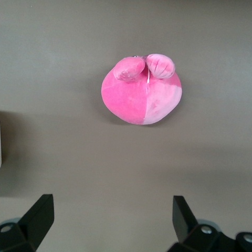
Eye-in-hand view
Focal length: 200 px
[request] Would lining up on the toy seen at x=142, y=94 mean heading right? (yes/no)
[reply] Yes
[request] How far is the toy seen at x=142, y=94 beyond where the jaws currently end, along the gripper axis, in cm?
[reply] 24.9
